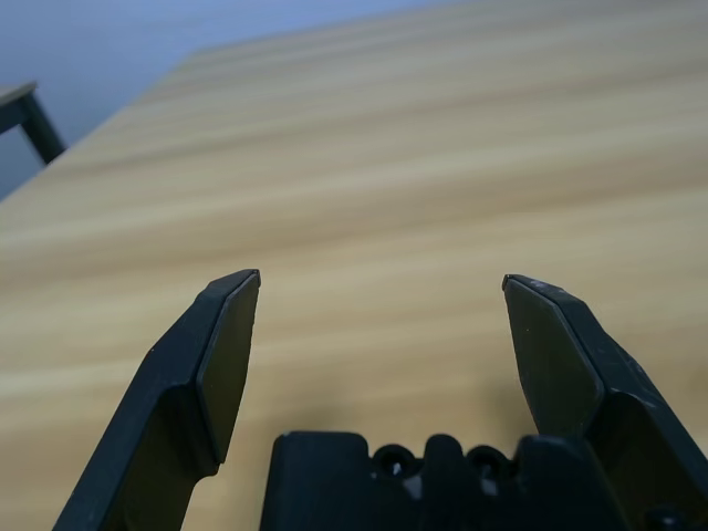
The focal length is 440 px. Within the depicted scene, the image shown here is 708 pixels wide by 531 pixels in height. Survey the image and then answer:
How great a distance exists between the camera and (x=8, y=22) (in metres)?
1.035

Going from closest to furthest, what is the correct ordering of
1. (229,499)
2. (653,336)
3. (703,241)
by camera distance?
1. (229,499)
2. (653,336)
3. (703,241)

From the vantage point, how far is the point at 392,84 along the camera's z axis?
52.4 cm

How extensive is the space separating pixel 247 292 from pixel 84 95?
1.283 meters

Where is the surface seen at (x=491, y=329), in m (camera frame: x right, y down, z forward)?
(0.060, 0.026, 0.188)

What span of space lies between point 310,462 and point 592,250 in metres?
0.207

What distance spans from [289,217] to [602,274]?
0.191m

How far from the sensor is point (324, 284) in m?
0.231

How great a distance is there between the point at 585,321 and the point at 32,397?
8.99 inches

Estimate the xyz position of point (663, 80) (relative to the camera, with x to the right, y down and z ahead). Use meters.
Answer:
(0.284, -0.175, 0.394)

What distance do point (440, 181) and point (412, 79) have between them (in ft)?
0.925

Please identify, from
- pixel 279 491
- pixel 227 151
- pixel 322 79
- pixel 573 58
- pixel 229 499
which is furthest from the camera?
pixel 322 79

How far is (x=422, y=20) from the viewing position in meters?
0.794

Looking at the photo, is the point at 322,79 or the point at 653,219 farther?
the point at 322,79

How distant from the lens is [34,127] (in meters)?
0.972

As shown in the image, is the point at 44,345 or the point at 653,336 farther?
the point at 44,345

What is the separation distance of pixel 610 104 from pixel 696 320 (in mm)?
265

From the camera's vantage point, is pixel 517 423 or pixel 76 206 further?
pixel 76 206

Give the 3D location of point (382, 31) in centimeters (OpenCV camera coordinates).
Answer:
(5.1, -43.5, 78.4)

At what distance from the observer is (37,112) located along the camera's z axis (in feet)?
3.166

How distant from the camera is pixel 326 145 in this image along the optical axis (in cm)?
39.6

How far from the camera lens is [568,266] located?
0.698ft

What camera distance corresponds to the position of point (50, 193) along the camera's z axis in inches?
16.44
